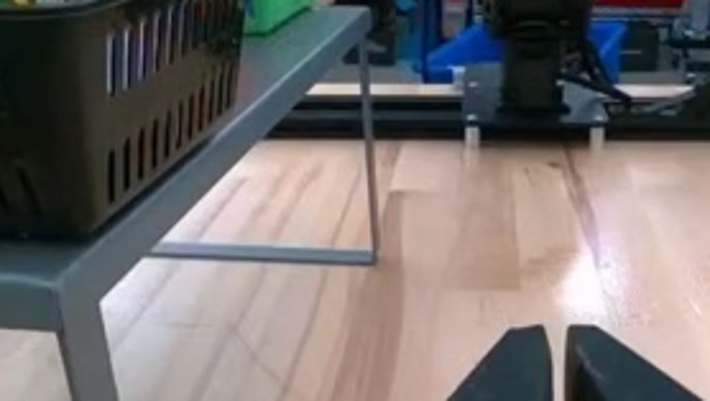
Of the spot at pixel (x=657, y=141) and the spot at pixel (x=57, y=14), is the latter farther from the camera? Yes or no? No.
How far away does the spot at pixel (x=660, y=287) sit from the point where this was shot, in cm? 46.3 centimetres.
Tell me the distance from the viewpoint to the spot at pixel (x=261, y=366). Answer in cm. 42.3 centimetres.
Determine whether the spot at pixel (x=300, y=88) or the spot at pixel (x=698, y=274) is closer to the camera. The spot at pixel (x=300, y=88).
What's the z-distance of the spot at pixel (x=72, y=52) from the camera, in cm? 17.7 centimetres.
